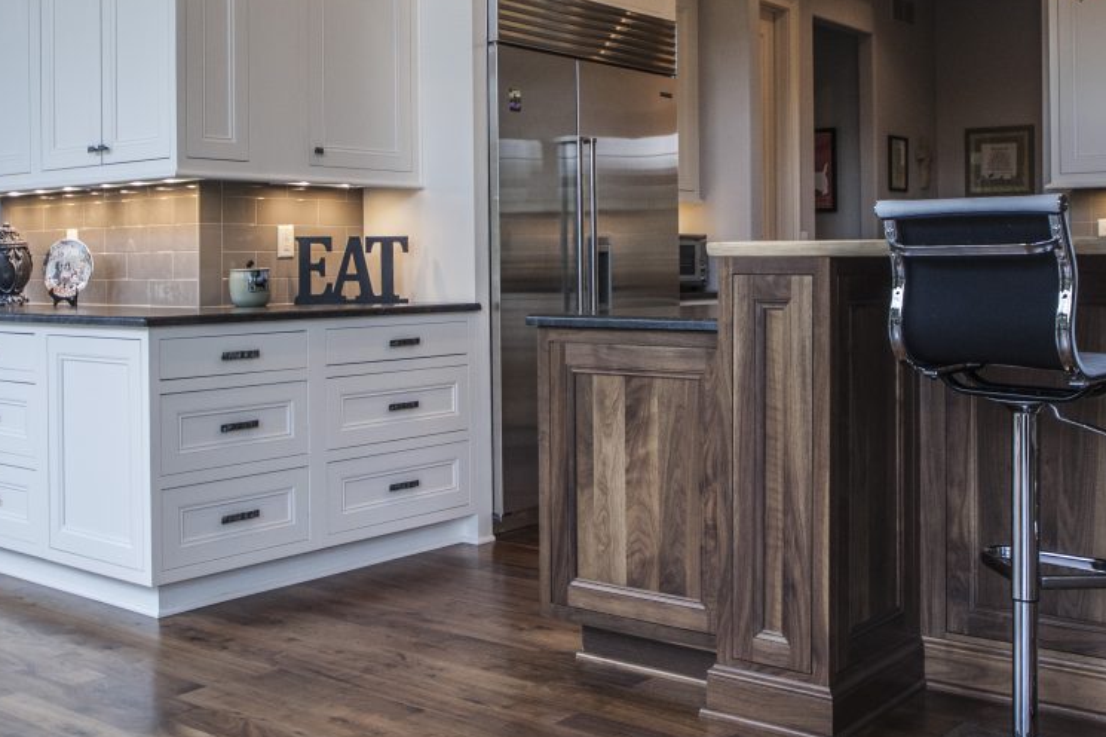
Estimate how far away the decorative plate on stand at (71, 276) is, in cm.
469.9
